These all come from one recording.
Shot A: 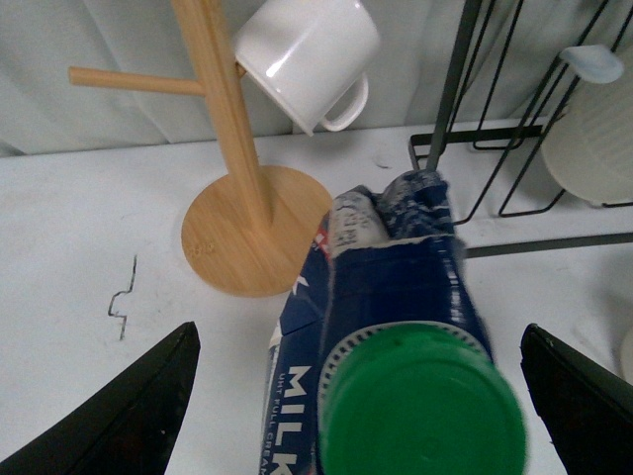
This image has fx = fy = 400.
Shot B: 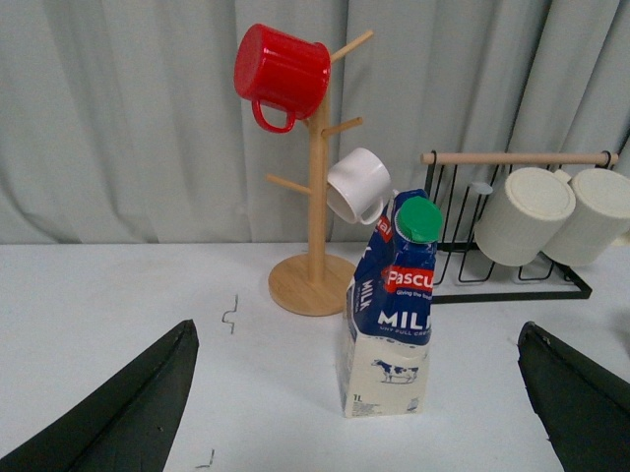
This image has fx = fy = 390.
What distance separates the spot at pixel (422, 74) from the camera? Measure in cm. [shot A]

32.5

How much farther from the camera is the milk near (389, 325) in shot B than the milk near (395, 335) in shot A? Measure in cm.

22.9

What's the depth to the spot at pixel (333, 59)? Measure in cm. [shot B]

38.8

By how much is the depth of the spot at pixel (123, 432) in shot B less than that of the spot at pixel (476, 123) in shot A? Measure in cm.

30.2

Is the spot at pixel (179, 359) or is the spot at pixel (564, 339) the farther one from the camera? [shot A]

spot at pixel (564, 339)

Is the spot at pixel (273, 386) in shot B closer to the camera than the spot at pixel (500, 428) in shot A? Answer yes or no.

no

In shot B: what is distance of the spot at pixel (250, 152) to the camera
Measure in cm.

51.0

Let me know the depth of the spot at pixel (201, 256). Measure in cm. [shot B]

59.0

